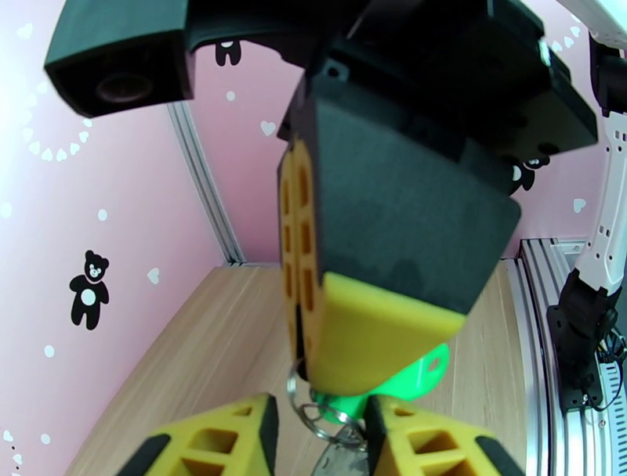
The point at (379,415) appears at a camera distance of 3.0 inches.
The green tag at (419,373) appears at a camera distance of 3.7 inches.
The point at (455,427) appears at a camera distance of 2.6 inches.
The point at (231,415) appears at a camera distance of 2.9 inches.
